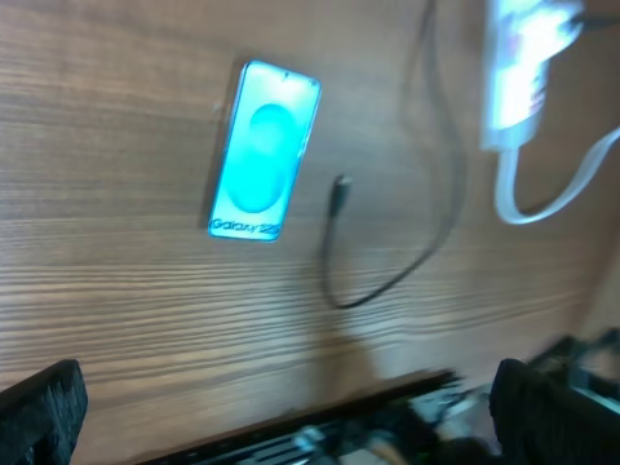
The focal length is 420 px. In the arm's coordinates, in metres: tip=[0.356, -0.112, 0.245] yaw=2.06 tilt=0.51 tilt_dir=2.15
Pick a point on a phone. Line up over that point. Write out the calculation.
Phone: at (278, 94)
Going straight down, the gripper lands at: (116, 151)
Offset right in the image ≈ 0.134 m
Offset up in the image ≈ 0.035 m
Image right, in the arm's axes = (cos(yaw), sin(yaw)) = (cos(2.06), sin(2.06)) = (-0.470, 0.883)
Image up, in the arm's axes = (-sin(yaw), cos(yaw)) = (-0.883, -0.470)
Move = offset right × image right + offset up × image up = 0.134 × (-0.470, 0.883) + 0.035 × (-0.883, -0.470) = (-0.094, 0.102) m
New position = tip + move = (0.356, -0.112) + (-0.094, 0.102) = (0.262, -0.010) m
Distance to move = √((-0.094)² + 0.102²) = 0.139 m
Lined up already (within 0.02 m)? 0.139 ≥ 0.02, so no
